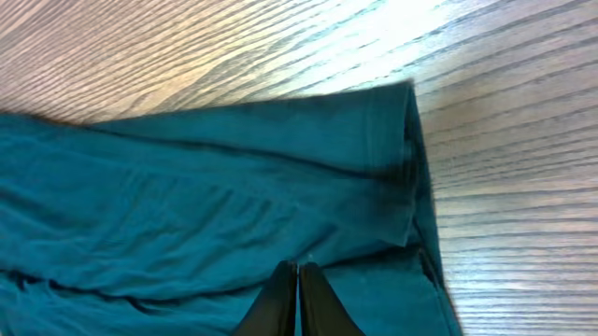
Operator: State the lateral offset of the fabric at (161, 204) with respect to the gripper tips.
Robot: Maybe 12.3 cm left.
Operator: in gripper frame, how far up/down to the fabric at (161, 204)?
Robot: Shift 7.3 cm down.
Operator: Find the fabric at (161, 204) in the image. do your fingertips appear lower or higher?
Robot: In the image, the fingertips appear lower than the fabric at (161, 204).
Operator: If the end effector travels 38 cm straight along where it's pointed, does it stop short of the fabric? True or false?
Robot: False.
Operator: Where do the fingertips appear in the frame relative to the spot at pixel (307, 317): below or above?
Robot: The fingertips appear above the spot at pixel (307, 317) in the frame.
